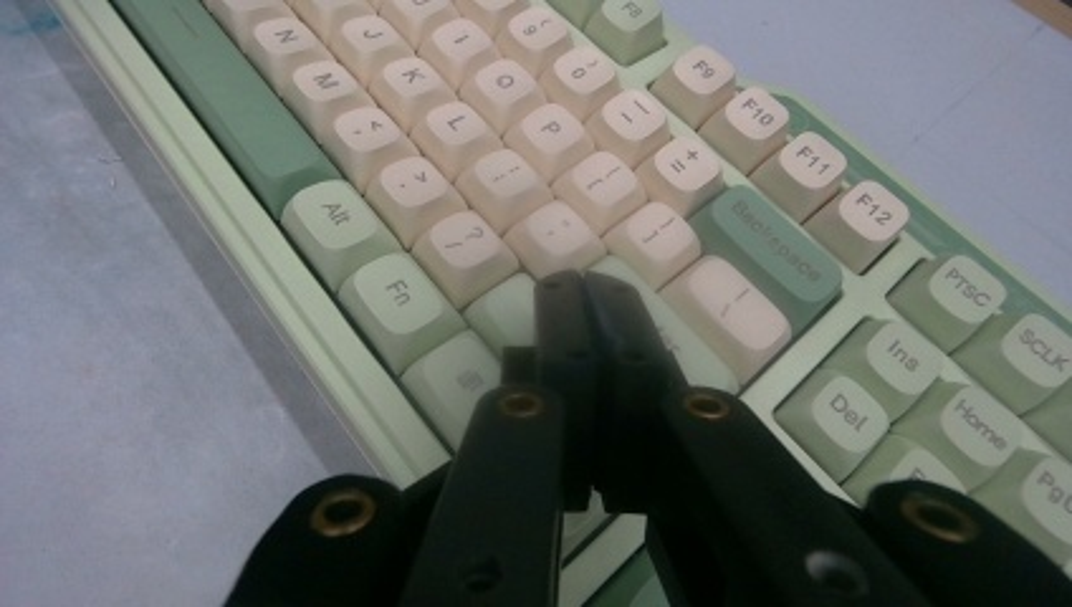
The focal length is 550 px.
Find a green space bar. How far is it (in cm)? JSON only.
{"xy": [281, 163], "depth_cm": 12.2}
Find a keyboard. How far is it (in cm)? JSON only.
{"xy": [426, 150], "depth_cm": 13.3}
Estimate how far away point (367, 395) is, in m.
0.107
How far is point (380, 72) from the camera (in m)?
0.139
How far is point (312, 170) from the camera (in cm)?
12.3
